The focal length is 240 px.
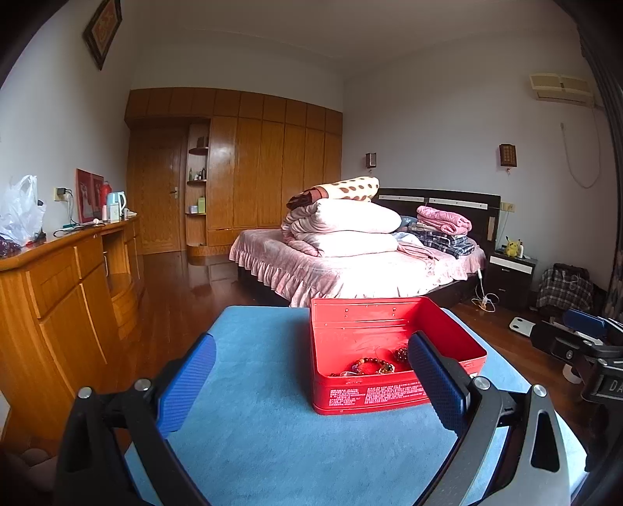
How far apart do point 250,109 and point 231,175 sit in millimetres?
1092

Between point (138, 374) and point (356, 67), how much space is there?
493.8 cm

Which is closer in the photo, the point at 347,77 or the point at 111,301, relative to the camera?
the point at 111,301

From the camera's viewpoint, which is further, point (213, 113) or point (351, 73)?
point (351, 73)

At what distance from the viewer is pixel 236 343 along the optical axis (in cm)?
40.5

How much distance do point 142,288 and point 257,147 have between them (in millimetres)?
2530

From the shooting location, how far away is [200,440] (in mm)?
196

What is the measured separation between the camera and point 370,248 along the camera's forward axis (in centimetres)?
141.6

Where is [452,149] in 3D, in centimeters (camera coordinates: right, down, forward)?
(168.2, -138.4, 225.8)

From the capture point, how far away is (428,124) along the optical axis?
2.44m

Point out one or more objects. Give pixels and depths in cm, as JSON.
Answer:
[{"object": "blue-covered table", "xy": [272, 435], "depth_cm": 22.1}, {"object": "red tin box", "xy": [389, 393], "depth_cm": 25.0}]

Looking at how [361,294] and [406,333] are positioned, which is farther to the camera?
[361,294]

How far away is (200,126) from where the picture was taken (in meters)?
2.89

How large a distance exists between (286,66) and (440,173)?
3051 mm

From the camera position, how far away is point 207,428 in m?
0.22

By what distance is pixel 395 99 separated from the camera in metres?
2.77

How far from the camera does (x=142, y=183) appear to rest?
2914mm

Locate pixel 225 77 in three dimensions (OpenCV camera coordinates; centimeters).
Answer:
(-130.2, -284.8, 262.6)
